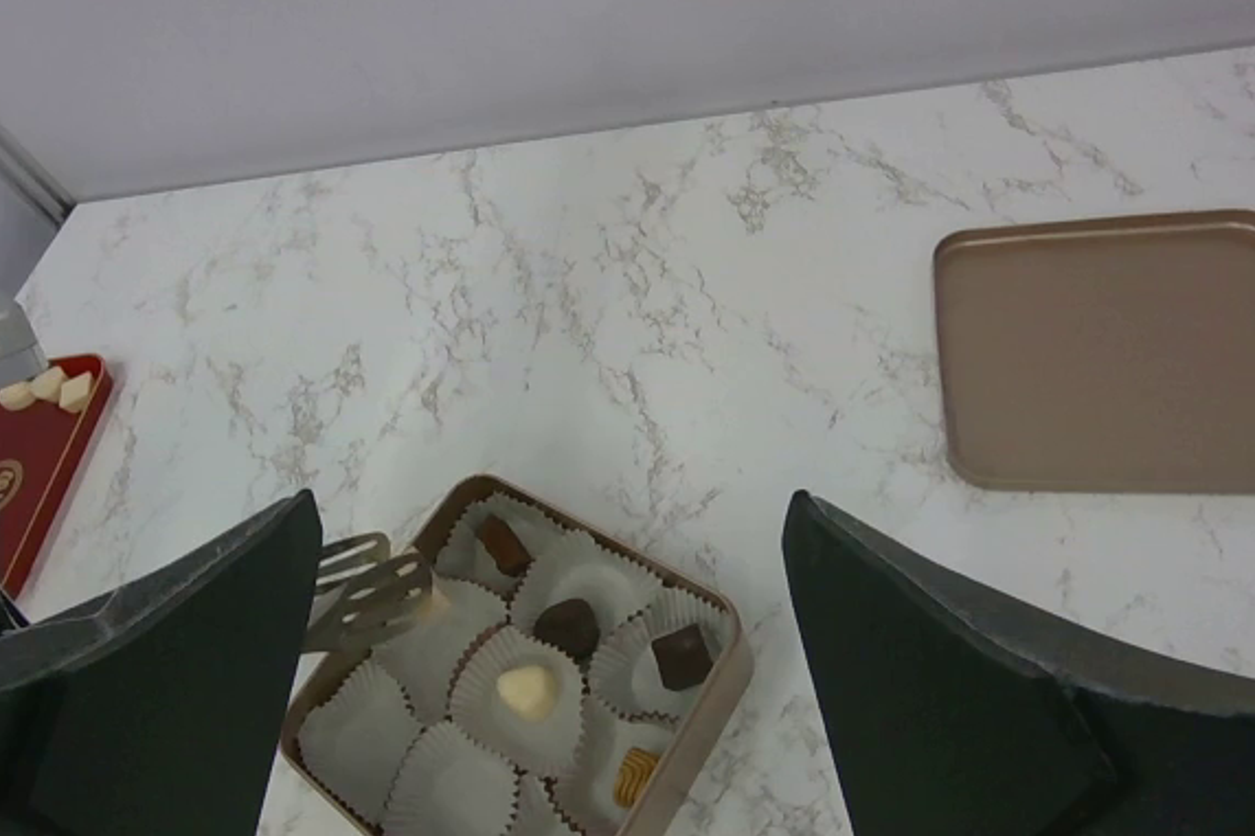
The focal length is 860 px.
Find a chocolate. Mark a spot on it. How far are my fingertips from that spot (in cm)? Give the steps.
Where the fingertips would meet: at (546, 519), depth ≈ 14.9 cm
Chocolate: at (569, 626), depth ≈ 45.9 cm
Forward = object depth - fingertip depth = 45.9 - 14.9 = 31.0 cm
Right of the fingertips ≈ 0.8 cm
Down from the fingertips ≈ 10.1 cm
Total distance = √(forward² + right² + down²) = √(31.0² + 0.8² + 10.1²) = 32.6 cm
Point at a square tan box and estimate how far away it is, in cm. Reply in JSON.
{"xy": [729, 676], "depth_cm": 40.6}
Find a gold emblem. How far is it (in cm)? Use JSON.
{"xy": [7, 475], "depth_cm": 70.2}
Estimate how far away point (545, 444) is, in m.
0.563
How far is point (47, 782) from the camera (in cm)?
7.2
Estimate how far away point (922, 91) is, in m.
0.649
